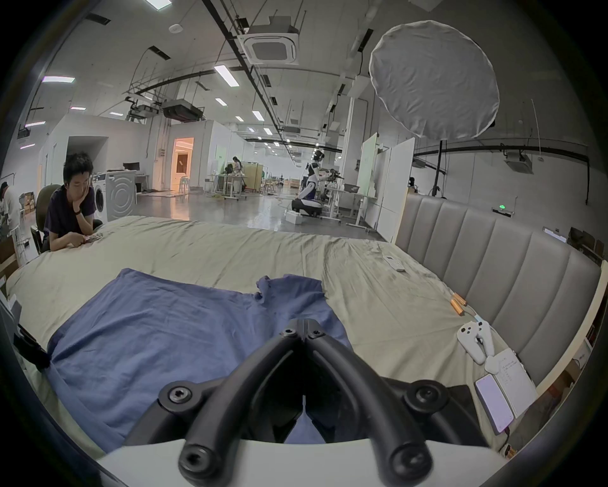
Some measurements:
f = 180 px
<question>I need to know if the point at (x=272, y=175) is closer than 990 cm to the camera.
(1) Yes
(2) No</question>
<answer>(1) Yes</answer>
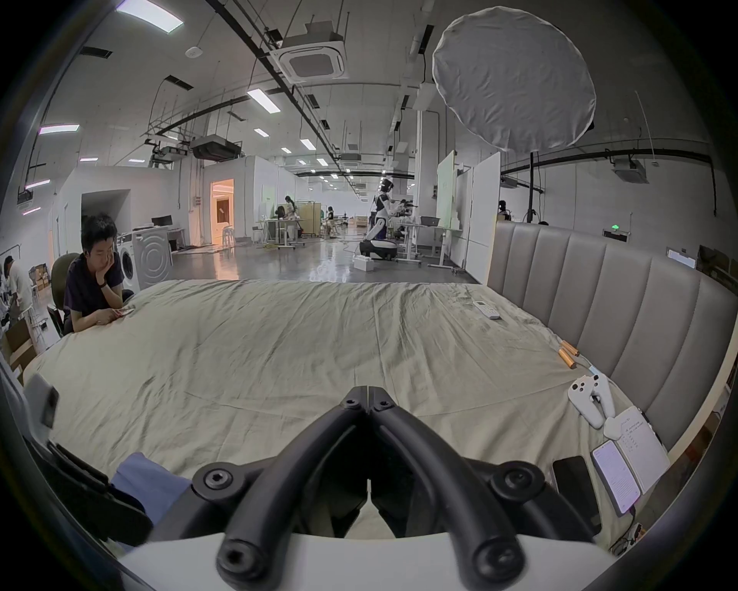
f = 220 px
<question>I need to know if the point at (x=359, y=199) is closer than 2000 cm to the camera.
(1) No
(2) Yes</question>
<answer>(2) Yes</answer>
